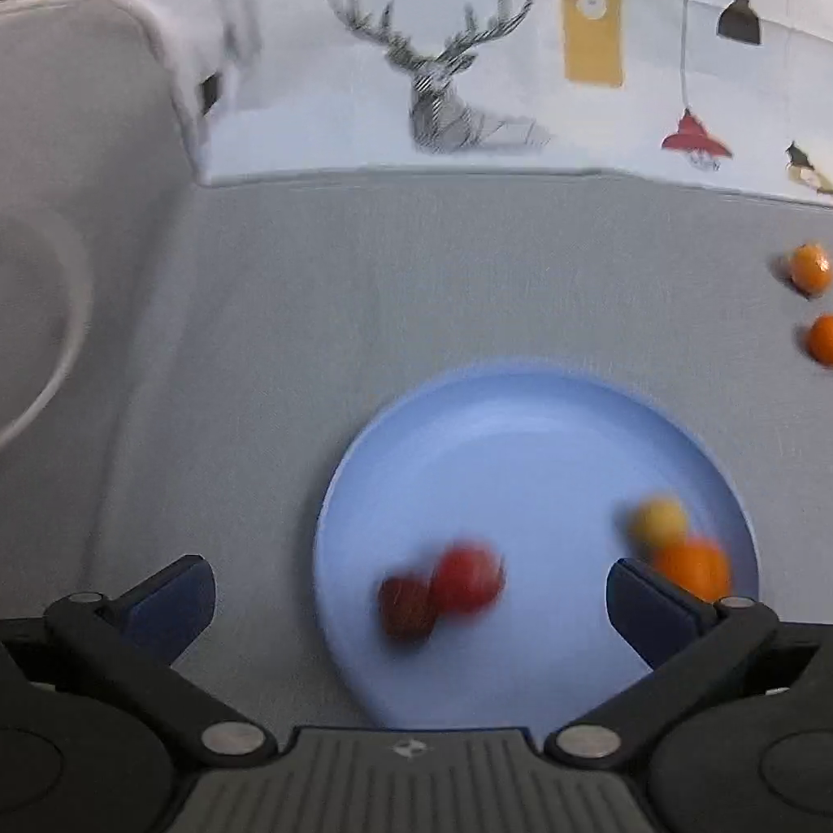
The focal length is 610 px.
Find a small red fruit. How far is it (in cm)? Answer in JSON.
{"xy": [466, 576], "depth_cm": 23.0}
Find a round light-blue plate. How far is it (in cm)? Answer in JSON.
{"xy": [534, 462], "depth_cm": 28.5}
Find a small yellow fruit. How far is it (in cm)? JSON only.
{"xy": [660, 521], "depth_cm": 25.3}
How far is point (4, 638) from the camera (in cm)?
7.9
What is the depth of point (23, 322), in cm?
18.5
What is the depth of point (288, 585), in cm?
25.2
